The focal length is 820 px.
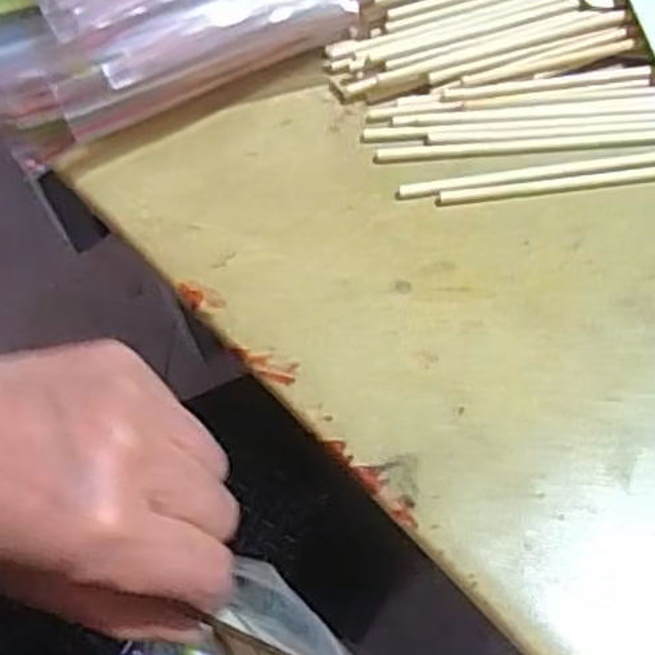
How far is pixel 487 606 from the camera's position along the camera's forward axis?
0.273 m

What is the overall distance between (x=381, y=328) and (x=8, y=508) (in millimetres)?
151

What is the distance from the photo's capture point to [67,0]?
0.324 meters

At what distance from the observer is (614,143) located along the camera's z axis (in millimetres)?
366

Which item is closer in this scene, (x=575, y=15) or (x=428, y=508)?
(x=428, y=508)

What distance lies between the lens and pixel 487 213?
0.354 m

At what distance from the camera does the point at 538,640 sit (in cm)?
26.5

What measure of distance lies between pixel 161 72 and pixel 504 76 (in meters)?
0.156

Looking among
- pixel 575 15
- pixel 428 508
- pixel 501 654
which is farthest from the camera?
pixel 501 654

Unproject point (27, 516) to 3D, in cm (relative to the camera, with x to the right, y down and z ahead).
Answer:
(-8.6, 5.5, 24.3)

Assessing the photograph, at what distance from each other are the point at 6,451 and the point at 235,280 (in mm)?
124

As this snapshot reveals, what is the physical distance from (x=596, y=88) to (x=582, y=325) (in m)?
0.124

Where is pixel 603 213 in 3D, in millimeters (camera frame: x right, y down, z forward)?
(121, -50, 350)

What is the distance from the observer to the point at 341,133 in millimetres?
382

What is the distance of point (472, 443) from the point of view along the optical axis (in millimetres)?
302

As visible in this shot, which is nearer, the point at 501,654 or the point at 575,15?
the point at 575,15

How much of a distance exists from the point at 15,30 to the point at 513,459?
0.257 metres

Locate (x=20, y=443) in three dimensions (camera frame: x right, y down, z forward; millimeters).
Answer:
(-90, 34, 250)

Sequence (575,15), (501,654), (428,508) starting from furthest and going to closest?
(501,654)
(575,15)
(428,508)

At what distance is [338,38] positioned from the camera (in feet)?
1.310

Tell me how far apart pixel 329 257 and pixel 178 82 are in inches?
4.05

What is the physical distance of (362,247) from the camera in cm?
34.9
